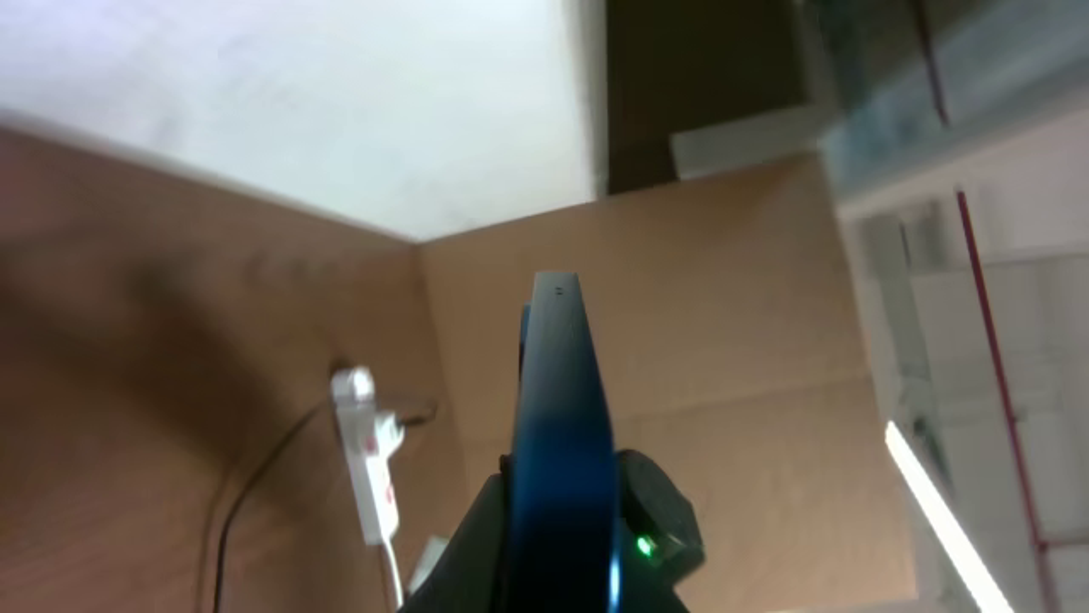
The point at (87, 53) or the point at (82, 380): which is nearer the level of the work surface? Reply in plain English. It's the point at (82, 380).
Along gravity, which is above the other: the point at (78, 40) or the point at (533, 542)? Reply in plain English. The point at (533, 542) is higher.
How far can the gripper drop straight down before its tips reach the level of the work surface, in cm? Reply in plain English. The drop is 32 centimetres.
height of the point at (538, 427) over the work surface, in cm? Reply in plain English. Its height is 33 centimetres.
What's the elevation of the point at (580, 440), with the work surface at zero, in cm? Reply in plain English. Its height is 33 centimetres.
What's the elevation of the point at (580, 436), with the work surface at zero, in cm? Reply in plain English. It's 33 centimetres up.
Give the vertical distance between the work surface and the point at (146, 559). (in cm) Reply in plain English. Its height is 0 centimetres.
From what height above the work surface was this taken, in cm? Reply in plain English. The camera is at 34 centimetres.
